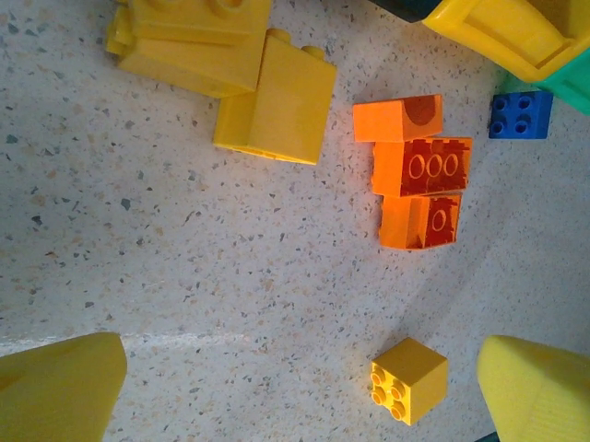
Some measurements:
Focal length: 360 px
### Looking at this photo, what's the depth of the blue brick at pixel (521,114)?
That's 0.246 m.

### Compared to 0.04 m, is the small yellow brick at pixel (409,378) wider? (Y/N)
Y

